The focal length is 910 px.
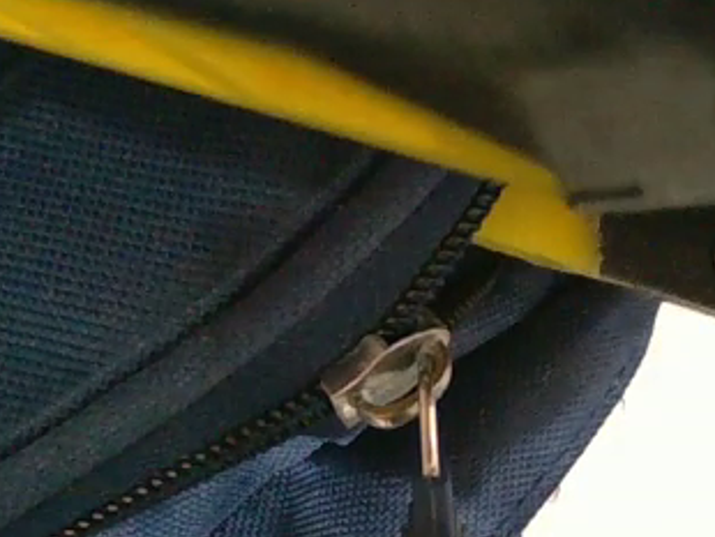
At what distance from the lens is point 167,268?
10.3cm

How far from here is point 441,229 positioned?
0.10m

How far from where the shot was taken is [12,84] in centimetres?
10.4

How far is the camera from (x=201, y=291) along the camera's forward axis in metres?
0.10

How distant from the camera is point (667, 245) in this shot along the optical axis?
0.09m

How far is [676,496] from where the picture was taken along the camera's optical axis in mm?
227

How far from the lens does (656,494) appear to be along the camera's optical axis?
0.738 ft

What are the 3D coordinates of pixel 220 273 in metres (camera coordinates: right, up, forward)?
(-0.015, -0.001, 0.102)

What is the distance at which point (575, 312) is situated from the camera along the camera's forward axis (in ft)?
0.43

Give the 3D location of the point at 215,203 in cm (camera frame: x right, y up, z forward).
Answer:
(-1.5, 0.7, 10.2)

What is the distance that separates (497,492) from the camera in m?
0.13

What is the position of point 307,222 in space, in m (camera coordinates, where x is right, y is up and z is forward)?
(-0.005, 0.005, 0.101)
